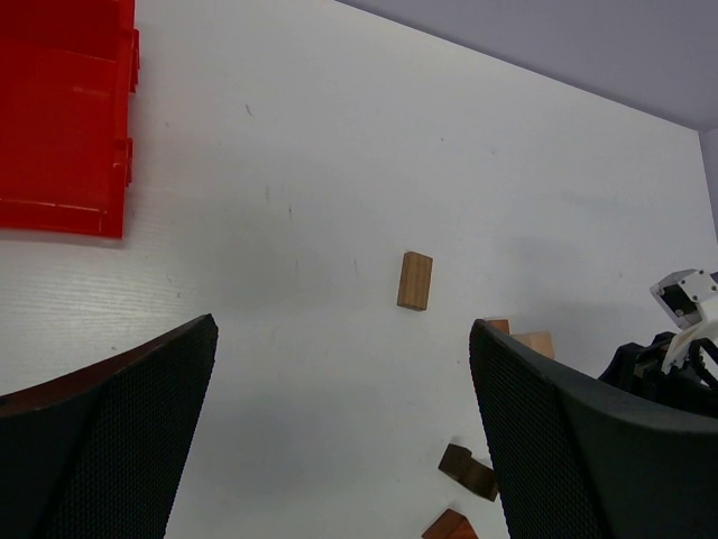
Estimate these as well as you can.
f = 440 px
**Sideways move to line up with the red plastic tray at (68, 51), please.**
249 millimeters left

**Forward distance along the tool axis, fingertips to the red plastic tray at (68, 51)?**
~304 millimeters

